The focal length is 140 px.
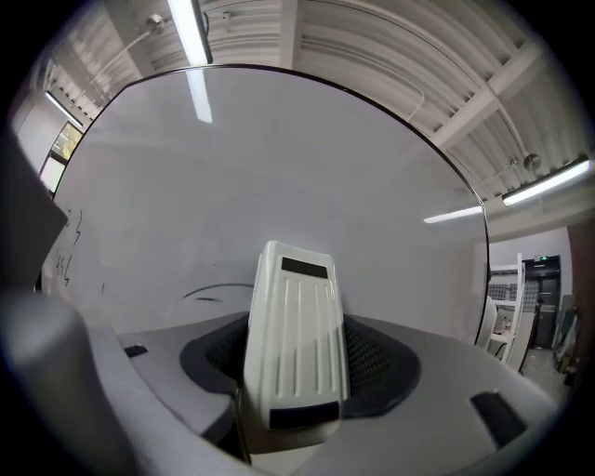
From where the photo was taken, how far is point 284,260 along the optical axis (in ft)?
0.305

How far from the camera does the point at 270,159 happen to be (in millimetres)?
132

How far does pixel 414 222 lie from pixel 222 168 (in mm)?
237

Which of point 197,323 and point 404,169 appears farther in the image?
point 404,169

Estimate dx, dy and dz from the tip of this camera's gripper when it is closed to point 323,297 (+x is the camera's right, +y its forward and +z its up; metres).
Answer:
(0.024, -0.019, 0.014)

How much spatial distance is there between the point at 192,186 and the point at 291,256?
0.387 ft

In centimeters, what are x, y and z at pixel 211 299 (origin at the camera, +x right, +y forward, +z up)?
(-7.4, 10.2, -5.2)

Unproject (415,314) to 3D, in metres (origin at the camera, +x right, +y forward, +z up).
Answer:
(0.148, 0.135, -0.097)

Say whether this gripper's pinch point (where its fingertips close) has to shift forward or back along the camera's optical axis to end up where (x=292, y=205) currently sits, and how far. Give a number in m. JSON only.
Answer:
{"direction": "forward", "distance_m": 0.022}

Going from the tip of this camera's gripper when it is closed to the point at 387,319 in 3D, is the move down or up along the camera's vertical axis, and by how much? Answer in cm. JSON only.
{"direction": "down", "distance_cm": 3.5}

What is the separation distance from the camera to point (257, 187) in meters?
0.125

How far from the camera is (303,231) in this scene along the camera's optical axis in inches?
4.97

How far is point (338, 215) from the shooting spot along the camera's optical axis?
5.34 inches

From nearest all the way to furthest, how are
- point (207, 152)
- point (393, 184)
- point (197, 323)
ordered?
point (197, 323) → point (207, 152) → point (393, 184)

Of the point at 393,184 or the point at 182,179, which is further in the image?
the point at 393,184

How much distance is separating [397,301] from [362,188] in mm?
136

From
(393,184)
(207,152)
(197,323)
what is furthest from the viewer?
(393,184)

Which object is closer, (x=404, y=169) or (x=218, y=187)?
(x=218, y=187)

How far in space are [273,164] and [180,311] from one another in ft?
0.544

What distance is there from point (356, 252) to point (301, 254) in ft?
0.214

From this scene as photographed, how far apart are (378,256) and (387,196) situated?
76 millimetres

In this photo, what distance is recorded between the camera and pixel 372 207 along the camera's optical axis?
0.476ft

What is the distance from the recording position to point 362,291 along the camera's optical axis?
0.127 m

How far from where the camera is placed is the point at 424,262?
0.149m

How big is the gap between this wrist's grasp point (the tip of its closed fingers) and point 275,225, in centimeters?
6.8

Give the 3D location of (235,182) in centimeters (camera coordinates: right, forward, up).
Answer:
(-6.0, 12.2, 5.3)

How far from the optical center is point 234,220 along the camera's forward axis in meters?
0.116
